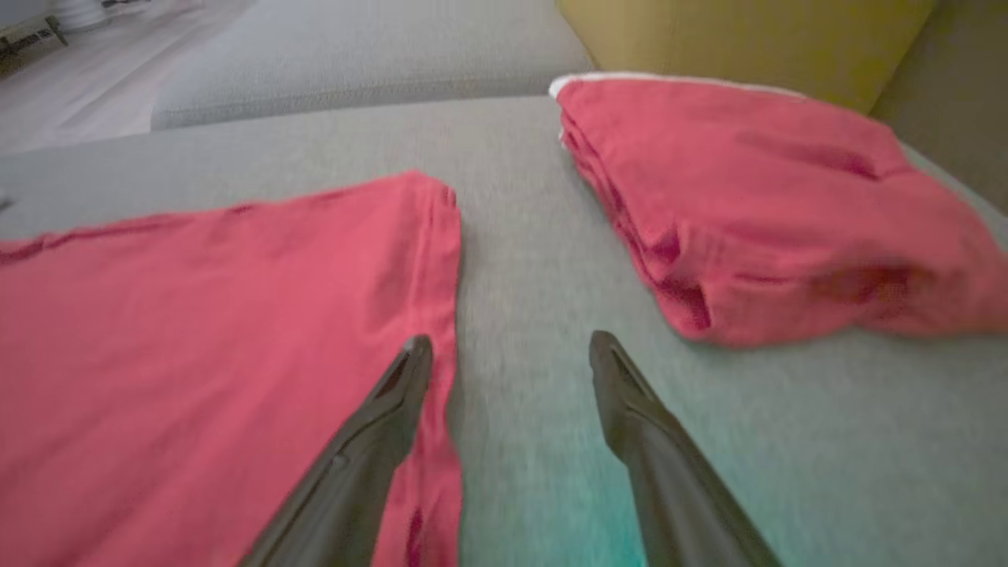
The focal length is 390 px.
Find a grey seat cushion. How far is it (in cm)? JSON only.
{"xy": [309, 56], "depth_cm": 42.8}
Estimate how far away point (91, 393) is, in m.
0.122
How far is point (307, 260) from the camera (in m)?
0.154
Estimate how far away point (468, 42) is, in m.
0.441
